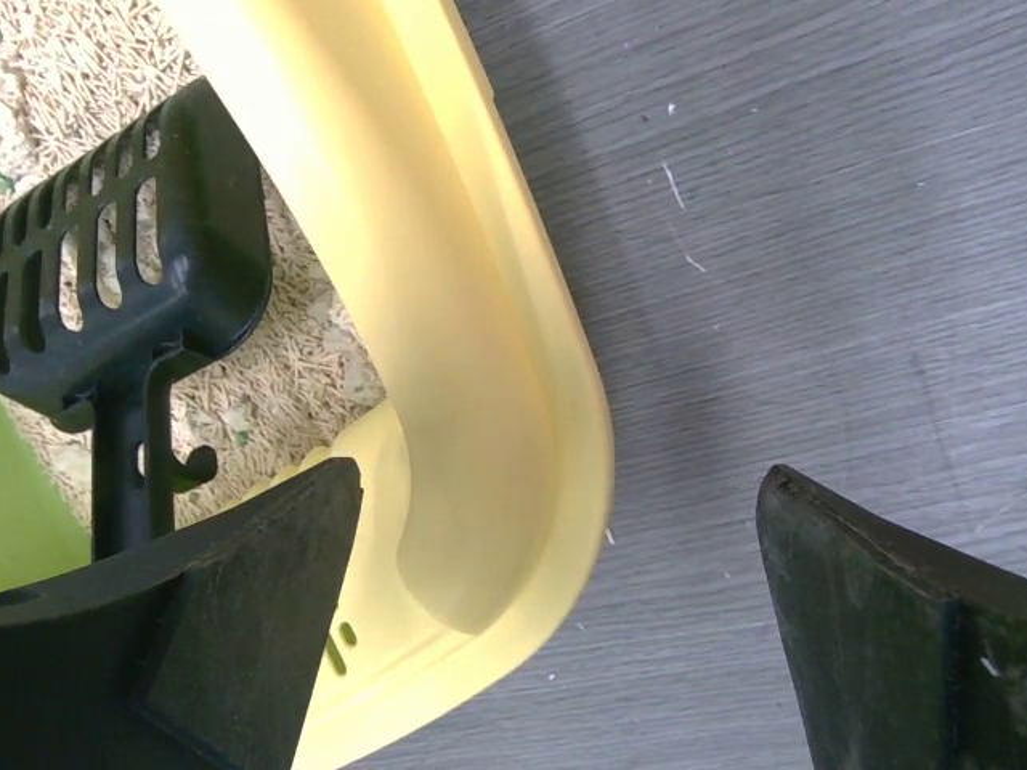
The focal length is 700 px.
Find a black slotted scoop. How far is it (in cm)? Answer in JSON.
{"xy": [124, 287], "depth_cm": 19.1}
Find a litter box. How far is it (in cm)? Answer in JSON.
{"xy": [352, 87], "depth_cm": 13.5}
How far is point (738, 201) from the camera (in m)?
0.223
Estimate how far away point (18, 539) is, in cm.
27.8
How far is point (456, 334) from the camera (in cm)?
14.3
